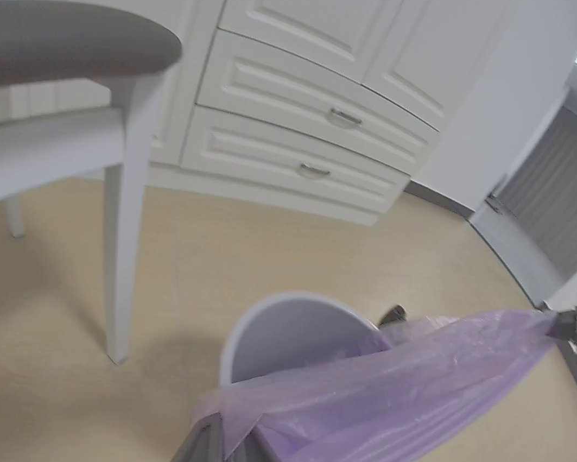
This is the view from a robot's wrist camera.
distance from camera to the surface at (x=396, y=61) in centimeters? Answer in a sentence.
=> The surface at (x=396, y=61) is at a depth of 72.4 centimetres.
Depth of the surface at (x=233, y=168) from the viewer in centimeters? Answer in a sentence.
=> The surface at (x=233, y=168) lies at roughly 79.6 centimetres from the camera.
Say the depth of the surface at (x=261, y=269). (in centimeters) Answer in a sentence.
=> Looking through the camera, the surface at (x=261, y=269) is about 68.1 centimetres away.
which is nearer, the surface at (x=150, y=101) or the surface at (x=283, y=85)
Answer in a sentence.
=> When the surface at (x=150, y=101) and the surface at (x=283, y=85) are compared by distance to the camera, the closer is the surface at (x=150, y=101).
